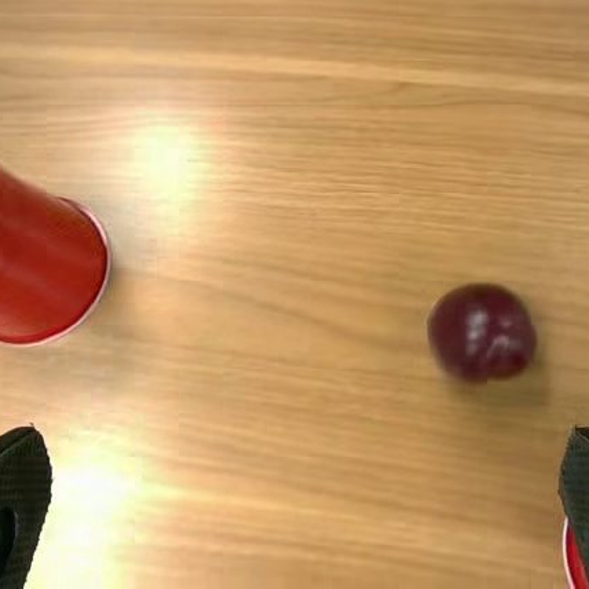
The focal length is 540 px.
| width of the dark red ball | 52 mm |
